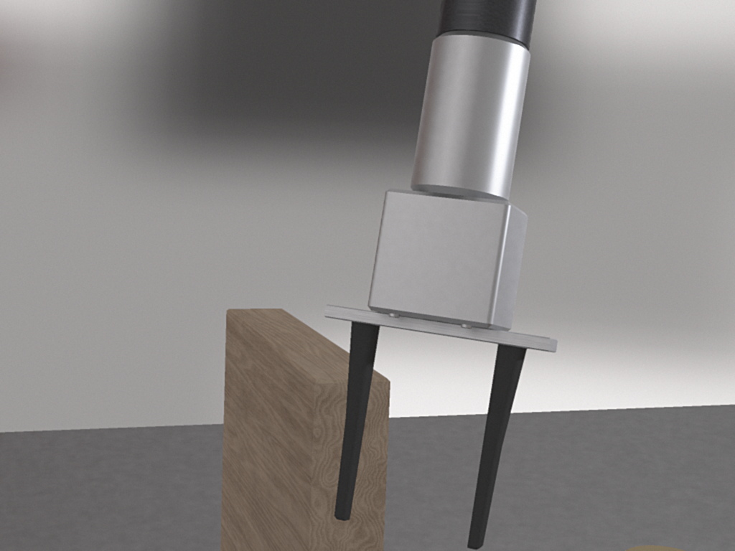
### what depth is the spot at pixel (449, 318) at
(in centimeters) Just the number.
52

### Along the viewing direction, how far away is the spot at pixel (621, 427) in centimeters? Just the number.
540

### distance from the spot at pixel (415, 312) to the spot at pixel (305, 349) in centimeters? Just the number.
133

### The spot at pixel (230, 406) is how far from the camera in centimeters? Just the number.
218

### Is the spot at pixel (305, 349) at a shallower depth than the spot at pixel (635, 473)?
Yes.

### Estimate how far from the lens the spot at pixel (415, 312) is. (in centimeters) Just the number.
52

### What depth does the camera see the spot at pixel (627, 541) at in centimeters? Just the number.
388

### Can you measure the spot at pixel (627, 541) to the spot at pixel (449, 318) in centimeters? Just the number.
356

